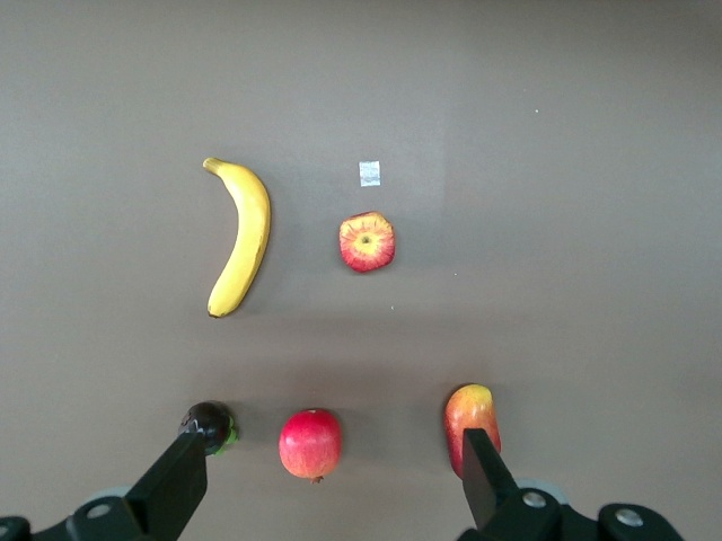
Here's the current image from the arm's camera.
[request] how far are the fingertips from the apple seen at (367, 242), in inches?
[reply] The apple seen at (367, 242) is 13.1 inches away.
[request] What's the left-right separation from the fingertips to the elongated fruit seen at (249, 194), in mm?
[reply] It comes to 123 millimetres left.
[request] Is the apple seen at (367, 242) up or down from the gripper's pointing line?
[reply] Move up.
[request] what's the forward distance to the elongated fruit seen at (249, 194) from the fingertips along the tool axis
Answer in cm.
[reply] About 35.4 centimetres, forward only.
